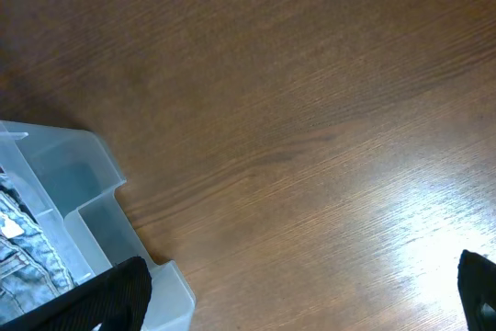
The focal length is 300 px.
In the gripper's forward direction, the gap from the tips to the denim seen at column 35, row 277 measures 5.4in.
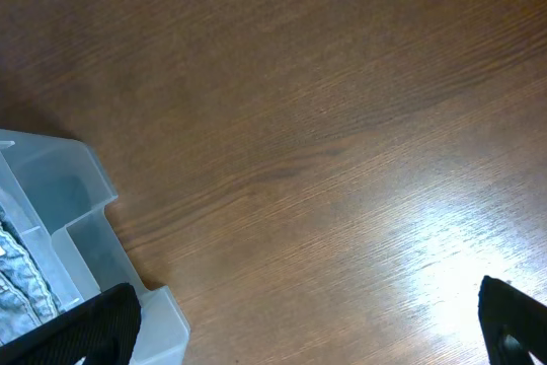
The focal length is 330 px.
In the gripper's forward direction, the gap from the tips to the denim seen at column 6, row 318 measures 4.0in.
